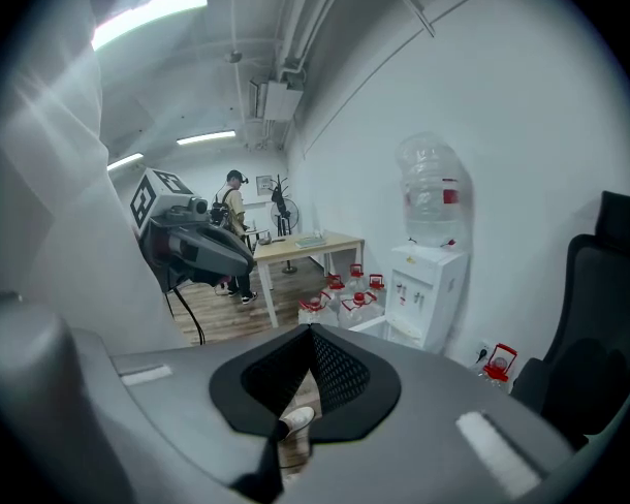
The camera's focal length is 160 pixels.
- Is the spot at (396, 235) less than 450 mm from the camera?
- No
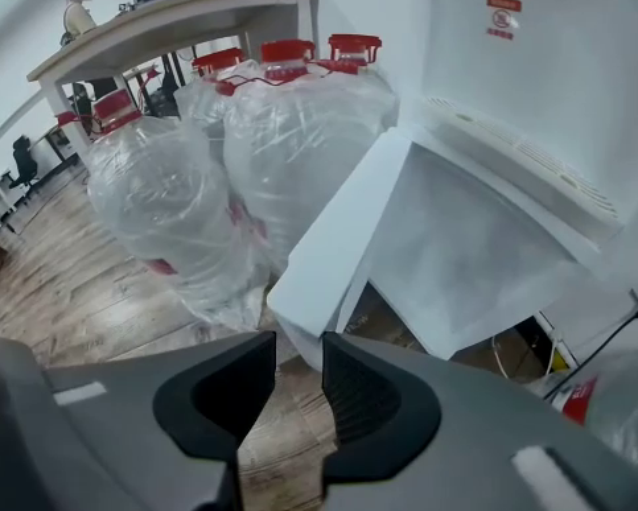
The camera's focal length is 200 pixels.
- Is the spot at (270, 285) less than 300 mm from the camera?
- No
